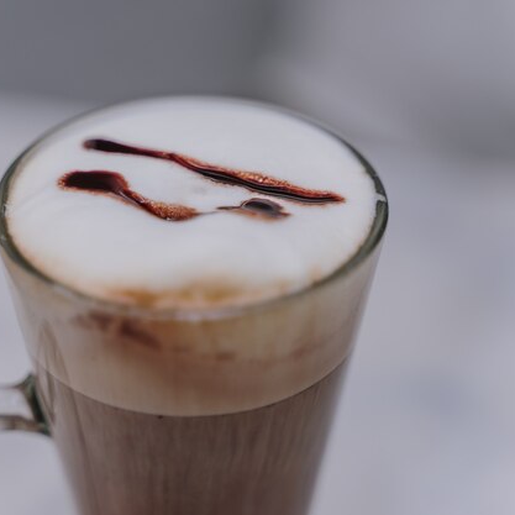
- the glass rim distance from lens (inches): 9.6
- the white foam top depth (inches): 10.0
- camera-to-brown syrup swirl at pixel column 224, row 173 distance (inches): 10.9
- depth of point column 175, row 350 (inches): 9.8
- depth of point column 80, row 432 (inches): 11.0
- camera depth of point column 26, row 230 (inches): 10.4
- point column 301, row 261 camera depth (inches): 10.0
